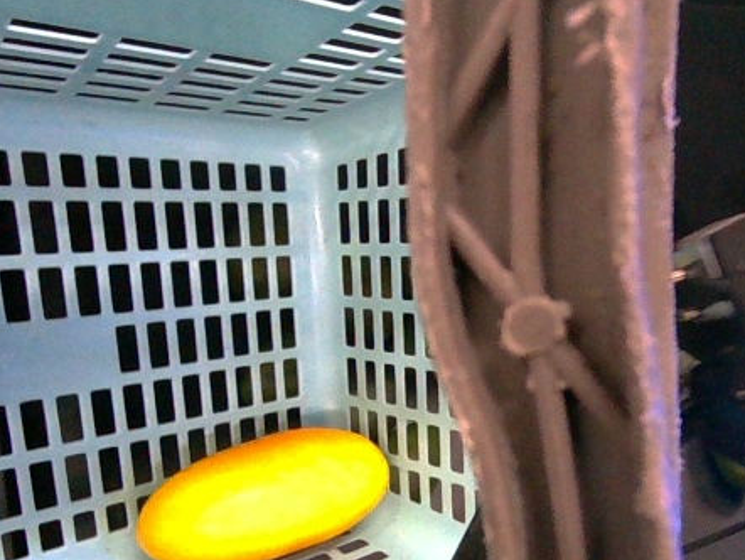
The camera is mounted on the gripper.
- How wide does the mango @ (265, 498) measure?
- 5.4 centimetres
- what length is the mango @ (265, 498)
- 11.5 centimetres
